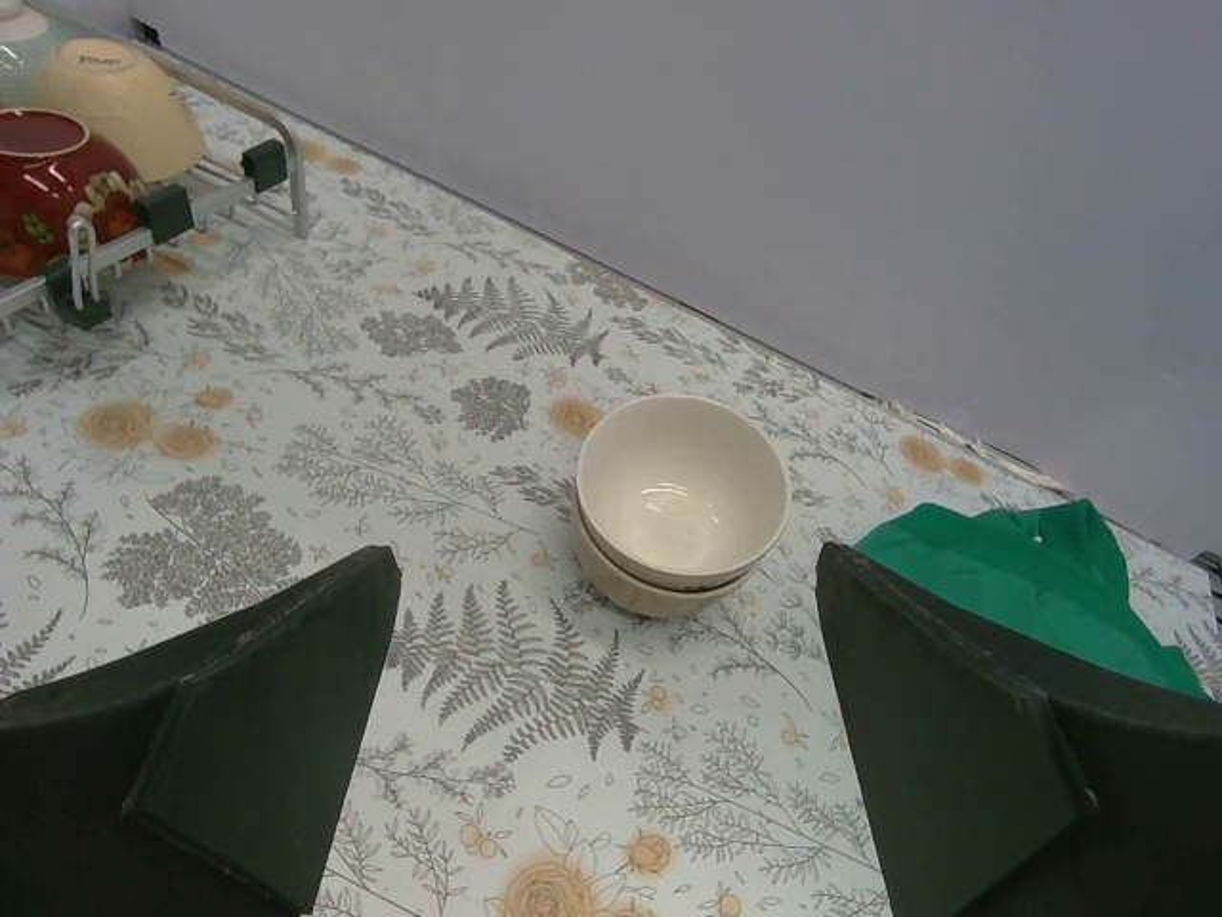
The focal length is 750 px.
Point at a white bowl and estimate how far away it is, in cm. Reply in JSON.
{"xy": [680, 482], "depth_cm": 45.3}
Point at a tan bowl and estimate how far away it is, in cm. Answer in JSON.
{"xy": [100, 81], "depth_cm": 48.8}
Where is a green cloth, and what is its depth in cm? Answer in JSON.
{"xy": [1037, 572], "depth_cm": 45.2}
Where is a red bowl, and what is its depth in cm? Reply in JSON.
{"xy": [62, 170], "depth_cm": 42.4}
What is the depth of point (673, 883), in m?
0.354
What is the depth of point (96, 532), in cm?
39.7
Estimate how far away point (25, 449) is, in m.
0.418
